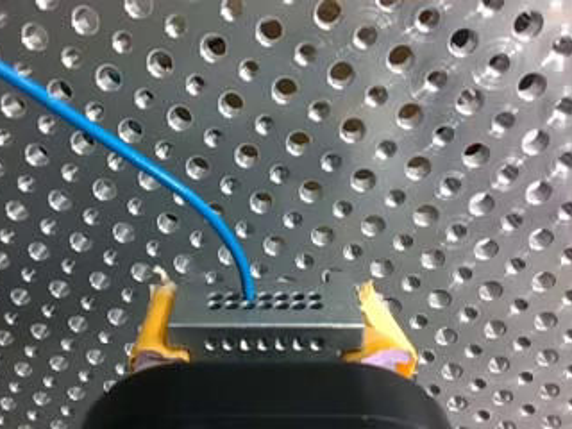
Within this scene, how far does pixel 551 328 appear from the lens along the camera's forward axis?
0.23 metres

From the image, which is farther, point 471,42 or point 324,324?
point 471,42

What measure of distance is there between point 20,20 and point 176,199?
83mm

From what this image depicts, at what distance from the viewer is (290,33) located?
0.18 metres

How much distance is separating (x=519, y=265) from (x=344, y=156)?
3.37 inches

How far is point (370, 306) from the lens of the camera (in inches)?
5.12

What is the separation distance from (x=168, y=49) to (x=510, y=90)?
117mm

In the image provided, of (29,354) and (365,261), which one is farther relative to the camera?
(29,354)

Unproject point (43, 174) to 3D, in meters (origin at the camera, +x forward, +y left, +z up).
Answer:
(0.211, 0.097, 0.016)

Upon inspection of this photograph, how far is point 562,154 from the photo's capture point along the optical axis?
0.20 m

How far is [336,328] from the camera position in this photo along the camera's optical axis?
0.382 ft

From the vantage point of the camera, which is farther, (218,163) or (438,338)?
(438,338)

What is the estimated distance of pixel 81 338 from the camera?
24.8cm

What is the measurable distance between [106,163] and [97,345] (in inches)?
3.72

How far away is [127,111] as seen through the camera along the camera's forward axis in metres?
0.20

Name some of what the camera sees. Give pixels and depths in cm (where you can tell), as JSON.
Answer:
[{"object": "blue cable", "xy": [117, 145]}, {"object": "small grey metal connector", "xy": [269, 310], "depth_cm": 12.2}]

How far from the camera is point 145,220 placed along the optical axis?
8.59 inches

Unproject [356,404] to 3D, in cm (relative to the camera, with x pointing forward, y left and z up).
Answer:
(7.7, -1.0, -2.7)
